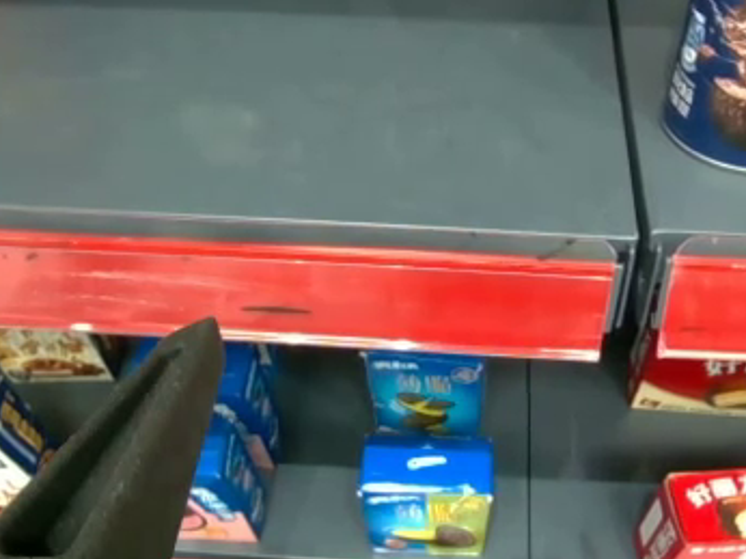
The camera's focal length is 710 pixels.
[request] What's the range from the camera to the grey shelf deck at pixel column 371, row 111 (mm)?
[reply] 311 millimeters
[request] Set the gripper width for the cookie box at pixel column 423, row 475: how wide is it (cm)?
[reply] 9.7 centimeters
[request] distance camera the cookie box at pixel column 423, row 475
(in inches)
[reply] 20.4 inches
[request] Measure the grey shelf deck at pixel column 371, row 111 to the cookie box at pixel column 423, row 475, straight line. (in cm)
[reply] 28.3 centimeters
